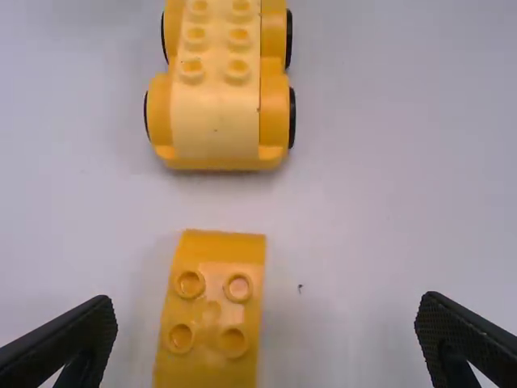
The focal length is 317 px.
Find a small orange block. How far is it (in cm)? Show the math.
Location: (211, 315)
Opposite edges: (163, 308), (261, 315)
Size in pixels = sqrt((261 - 163)^2 + (315 - 308)^2) = 98 px
True size ≈ 3.1 cm
Distance from the camera = focal length * true size / size in pixels = 317 * 3.1 / 98 = 10.0 cm
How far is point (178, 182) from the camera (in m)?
0.141
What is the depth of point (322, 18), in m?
0.184
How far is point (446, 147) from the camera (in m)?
0.151
